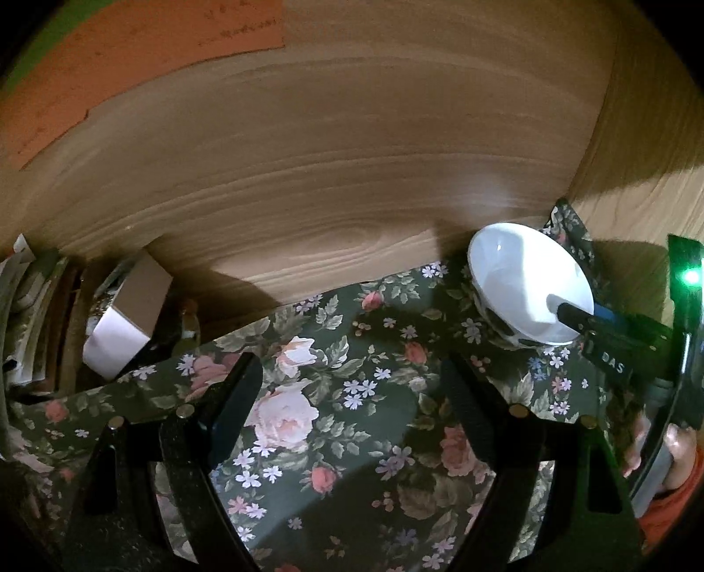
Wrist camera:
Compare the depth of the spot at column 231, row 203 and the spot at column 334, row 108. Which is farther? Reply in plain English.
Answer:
The spot at column 231, row 203 is further.
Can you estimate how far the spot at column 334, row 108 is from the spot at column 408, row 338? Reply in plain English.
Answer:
Somewhere around 18.6 centimetres.
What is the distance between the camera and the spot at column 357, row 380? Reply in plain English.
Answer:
Somewhere near 19.9 centimetres.
